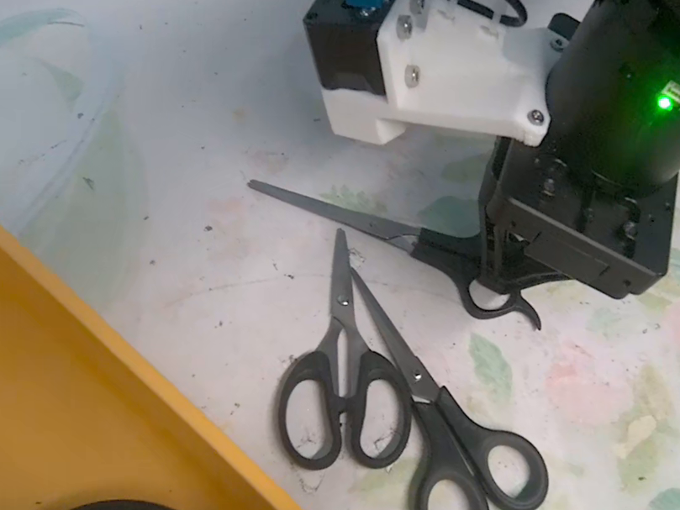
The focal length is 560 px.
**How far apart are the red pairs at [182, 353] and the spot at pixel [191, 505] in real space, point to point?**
I can't tell, because I don't see any red pairs.

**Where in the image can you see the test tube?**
This photo doesn't show any test tube.

**Are the camera and the spot at pixel [146, 84] more than 0.2 m apart?**
Yep

**Locate the short pairs and estimate the distance from the camera (meters).**
[340, 384], 0.256 m

**Give the depth of the spot at pixel [418, 95] relative to the camera.**
0.206 m

